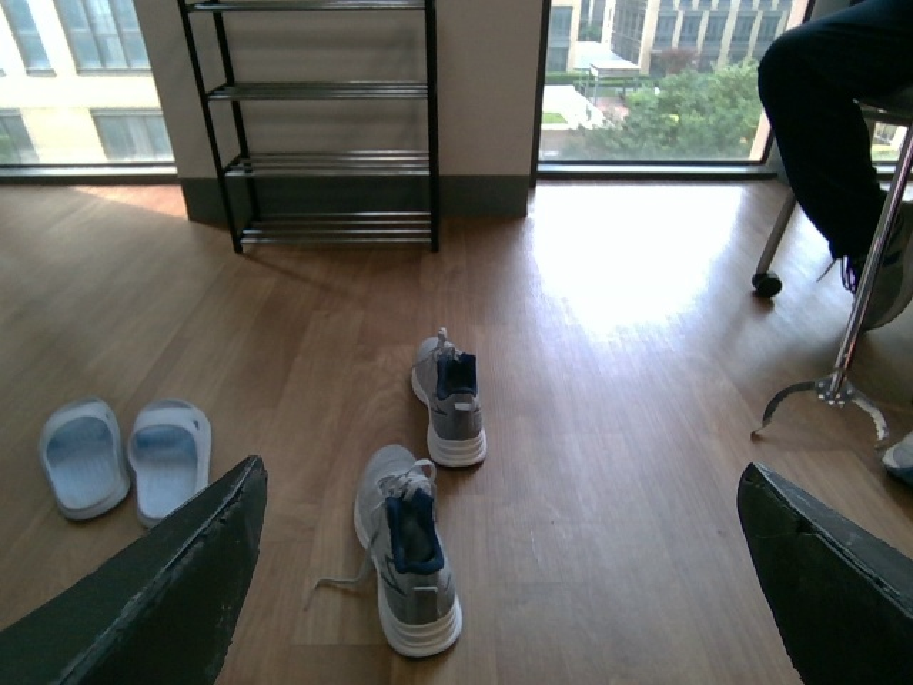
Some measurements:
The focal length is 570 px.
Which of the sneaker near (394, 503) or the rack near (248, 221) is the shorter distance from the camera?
The sneaker

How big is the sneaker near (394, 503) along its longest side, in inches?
About 9.4 inches

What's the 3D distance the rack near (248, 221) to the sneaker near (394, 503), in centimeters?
About 122.6 centimeters

